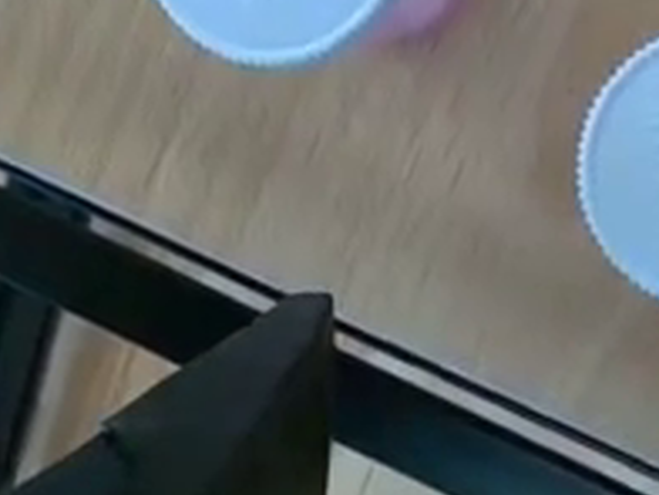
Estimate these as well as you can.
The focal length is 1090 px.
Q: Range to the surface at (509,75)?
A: 15.7 centimeters.
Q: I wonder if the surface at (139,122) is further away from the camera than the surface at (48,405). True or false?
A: False.
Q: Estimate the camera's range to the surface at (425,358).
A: 16.8 centimeters.
